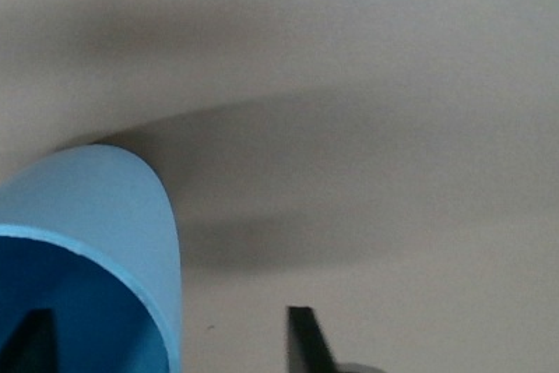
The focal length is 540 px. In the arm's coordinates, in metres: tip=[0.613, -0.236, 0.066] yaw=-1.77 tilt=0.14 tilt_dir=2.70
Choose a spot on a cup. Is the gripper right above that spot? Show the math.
Cup: at (56, 271)
Where the gripper would land: (170, 328)
Offset right in the picture ≈ -0.053 m
Offset up in the picture ≈ -0.013 m, after correcting for the viewing angle (in raw pixels, the point is above the landing spot)
Picture right, in the arm's axes = (cos(yaw), sin(yaw)) = (cos(-1.77), sin(-1.77)) = (-0.198, -0.980)
Picture up, in the arm's axes = (-sin(yaw), cos(yaw)) = (0.980, -0.198)
Move = offset right × picture right + offset up × picture up = -0.053 × (-0.198, -0.980) + (-0.013) × (0.980, -0.198) = (-0.002, 0.055) m
New position = tip + move = (0.613, -0.236) + (-0.002, 0.055) = (0.611, -0.181) m
Length of the move = √((-0.002)² + 0.055²) = 0.055 m
Lined up (within 0.02 m)? 0.055 ≥ 0.02, so no
